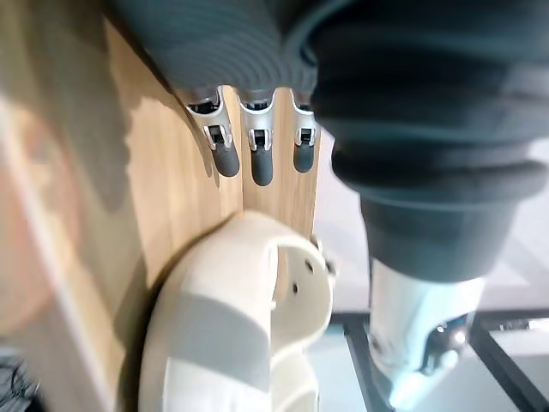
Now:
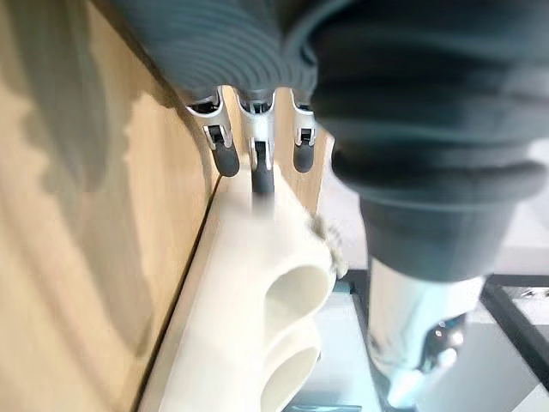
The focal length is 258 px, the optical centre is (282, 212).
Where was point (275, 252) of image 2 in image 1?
[270, 332]
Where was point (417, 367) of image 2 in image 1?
on the gripper
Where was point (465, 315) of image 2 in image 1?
on the gripper
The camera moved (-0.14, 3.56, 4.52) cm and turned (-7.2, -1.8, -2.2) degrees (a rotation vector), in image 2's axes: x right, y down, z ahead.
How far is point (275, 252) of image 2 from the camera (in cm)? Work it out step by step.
Same point in image 1: (270, 332)
Lens distortion: small
Corrected for the turn = (270, 332) rotated by (7.2, 1.8, 2.2) degrees = (275, 294)
Shift in y = 294 − 252 = 42 px
Pixels from centre = 294 − 212 = 82 px
Depth = (focal length × move down − pixels from centre × move ahead) / shift = (258 × 3.56 − 82 × 4.52) / 42 = (918.48 − 370.64) / 42 = 547.84 / 42 = 13.0 cm
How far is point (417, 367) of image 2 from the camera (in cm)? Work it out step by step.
Same point in image 1: it moves with the camera, so can't triangulate
Estimated depth ≈ 8.1 cm
